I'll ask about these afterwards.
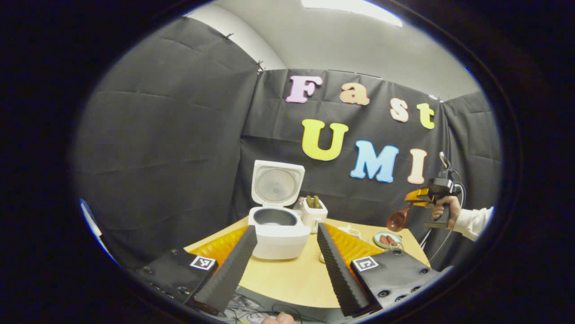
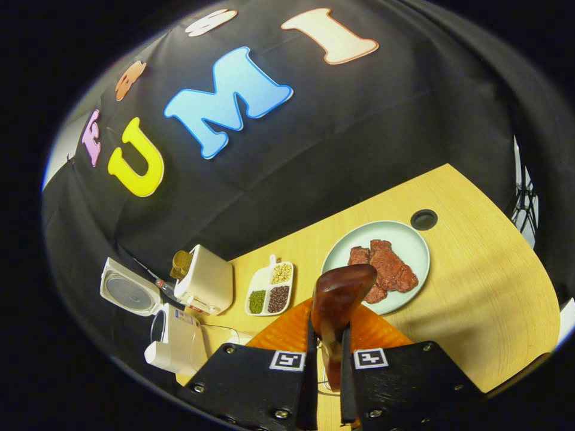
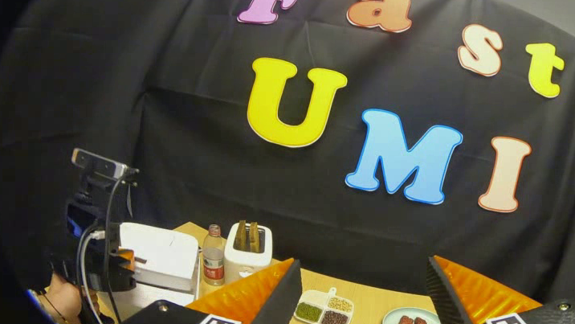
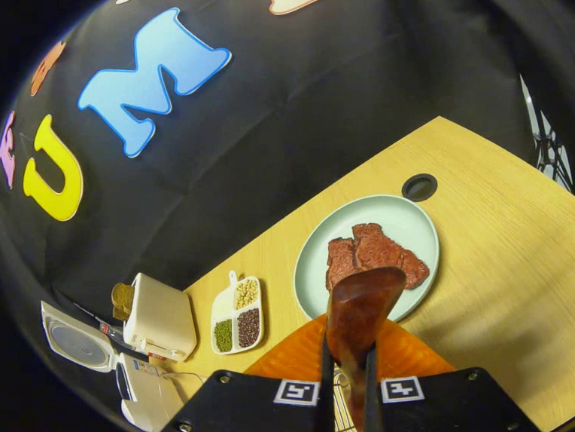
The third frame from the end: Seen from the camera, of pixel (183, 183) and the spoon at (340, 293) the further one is pixel (183, 183).
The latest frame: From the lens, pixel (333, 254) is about 32 cm away.
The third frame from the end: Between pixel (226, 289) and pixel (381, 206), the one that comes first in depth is pixel (381, 206).
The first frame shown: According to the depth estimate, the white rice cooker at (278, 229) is 49 cm from the camera.
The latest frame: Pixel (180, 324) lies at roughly 46 cm from the camera.
